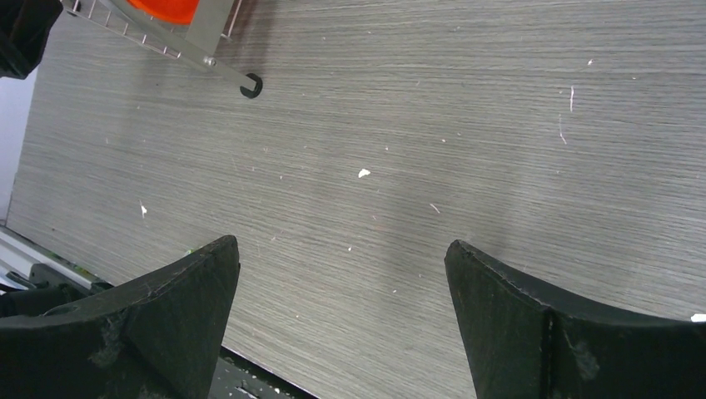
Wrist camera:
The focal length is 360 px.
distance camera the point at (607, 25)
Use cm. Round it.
23 cm
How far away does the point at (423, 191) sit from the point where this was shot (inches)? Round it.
11 in
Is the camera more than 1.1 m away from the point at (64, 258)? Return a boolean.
false
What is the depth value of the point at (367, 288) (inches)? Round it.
11 in
